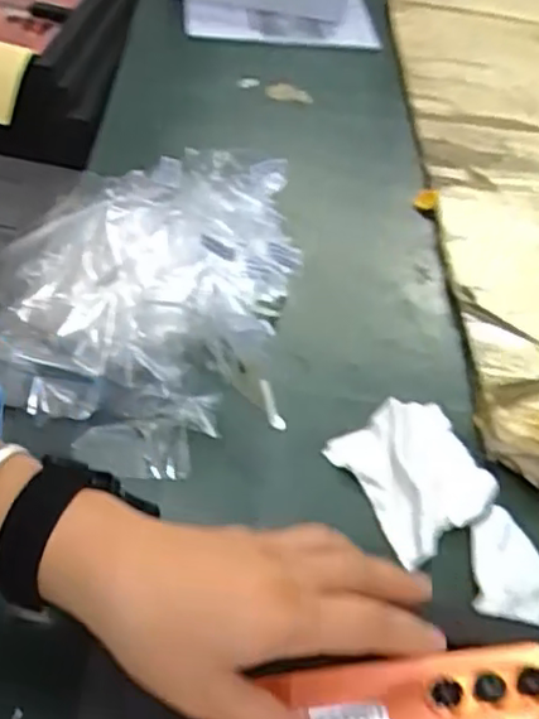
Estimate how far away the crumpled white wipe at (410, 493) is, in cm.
49.6
